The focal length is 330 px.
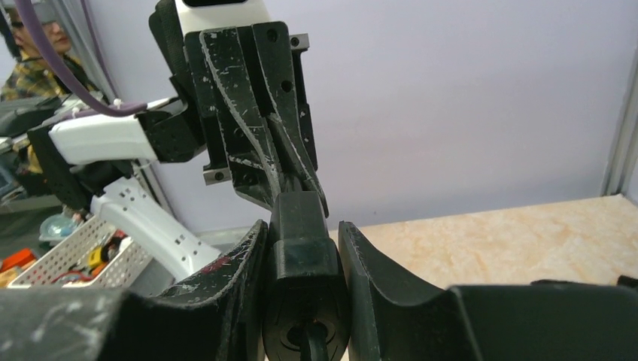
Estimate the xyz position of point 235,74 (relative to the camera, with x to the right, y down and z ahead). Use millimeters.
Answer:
(-46, -59, 179)

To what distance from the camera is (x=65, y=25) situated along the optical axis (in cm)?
58.8

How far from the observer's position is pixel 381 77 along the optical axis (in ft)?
2.070

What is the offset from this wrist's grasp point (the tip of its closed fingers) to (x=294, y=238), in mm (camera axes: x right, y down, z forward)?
(-4, -2, -44)

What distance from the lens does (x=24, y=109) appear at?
0.588m

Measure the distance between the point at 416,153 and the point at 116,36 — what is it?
64.7cm

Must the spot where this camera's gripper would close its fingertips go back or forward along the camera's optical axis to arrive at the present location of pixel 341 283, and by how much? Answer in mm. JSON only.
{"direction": "back", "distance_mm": 52}

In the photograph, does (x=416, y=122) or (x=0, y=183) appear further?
(x=0, y=183)

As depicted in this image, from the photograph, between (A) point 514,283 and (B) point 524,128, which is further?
(B) point 524,128

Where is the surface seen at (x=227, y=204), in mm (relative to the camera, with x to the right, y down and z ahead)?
(-227, 53, 805)

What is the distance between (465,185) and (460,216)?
77mm

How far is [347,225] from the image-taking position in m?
0.138

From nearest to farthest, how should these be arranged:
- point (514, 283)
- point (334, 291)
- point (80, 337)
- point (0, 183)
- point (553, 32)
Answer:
point (80, 337) < point (334, 291) < point (514, 283) < point (553, 32) < point (0, 183)

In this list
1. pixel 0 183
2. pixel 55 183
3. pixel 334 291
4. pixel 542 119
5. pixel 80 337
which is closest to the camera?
pixel 80 337

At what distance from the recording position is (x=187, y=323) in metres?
0.046

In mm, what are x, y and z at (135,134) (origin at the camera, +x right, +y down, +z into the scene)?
(-204, -53, 358)

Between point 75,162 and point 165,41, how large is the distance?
270mm

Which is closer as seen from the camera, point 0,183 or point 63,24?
point 63,24

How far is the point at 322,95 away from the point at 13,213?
12.402 feet

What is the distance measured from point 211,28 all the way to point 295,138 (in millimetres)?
94

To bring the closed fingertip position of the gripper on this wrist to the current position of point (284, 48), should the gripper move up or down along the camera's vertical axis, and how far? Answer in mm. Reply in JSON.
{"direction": "up", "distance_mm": 99}

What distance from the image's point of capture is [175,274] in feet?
1.516

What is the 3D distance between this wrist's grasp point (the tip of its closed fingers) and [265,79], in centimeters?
8.9

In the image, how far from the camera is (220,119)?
19.5 cm

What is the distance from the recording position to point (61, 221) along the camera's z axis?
7.212 ft

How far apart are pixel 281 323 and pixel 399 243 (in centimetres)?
60.5

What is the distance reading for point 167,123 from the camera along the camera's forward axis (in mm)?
309
